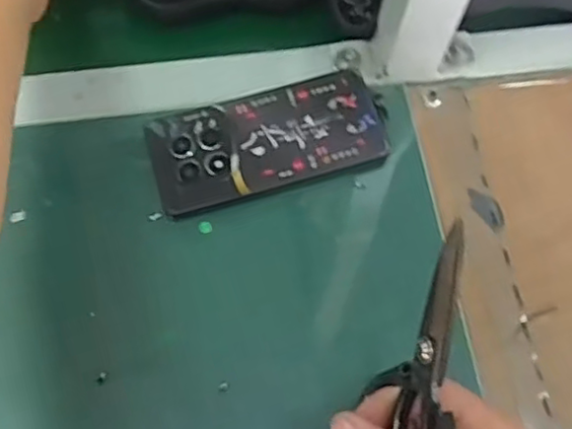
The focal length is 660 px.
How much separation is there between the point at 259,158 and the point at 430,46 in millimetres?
141

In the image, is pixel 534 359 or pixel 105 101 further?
pixel 105 101

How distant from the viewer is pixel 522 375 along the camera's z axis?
423 mm

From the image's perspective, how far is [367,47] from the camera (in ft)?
1.65

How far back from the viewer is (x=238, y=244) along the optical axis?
0.45m

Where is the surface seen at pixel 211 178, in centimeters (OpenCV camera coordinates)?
(-5.1, -2.5, 45.2)

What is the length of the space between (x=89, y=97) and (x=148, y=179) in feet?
0.28

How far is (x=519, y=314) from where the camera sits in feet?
1.43

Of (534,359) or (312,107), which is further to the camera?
(312,107)

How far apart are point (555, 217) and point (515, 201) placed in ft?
0.09

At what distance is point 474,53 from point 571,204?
133 mm

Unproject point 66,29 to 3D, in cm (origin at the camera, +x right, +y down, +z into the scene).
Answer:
(-19.9, -16.9, 59.0)

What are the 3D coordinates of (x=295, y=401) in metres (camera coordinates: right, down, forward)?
(0.005, 0.115, 0.412)

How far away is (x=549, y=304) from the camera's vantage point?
0.44 meters

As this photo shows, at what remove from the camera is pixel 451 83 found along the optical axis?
1.635ft

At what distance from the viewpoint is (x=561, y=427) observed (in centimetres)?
41.2

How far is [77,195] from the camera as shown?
1.513 ft

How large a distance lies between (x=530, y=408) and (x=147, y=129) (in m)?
0.31

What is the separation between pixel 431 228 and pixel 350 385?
0.397 feet

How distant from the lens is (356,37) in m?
0.50

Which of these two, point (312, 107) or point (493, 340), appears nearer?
point (493, 340)
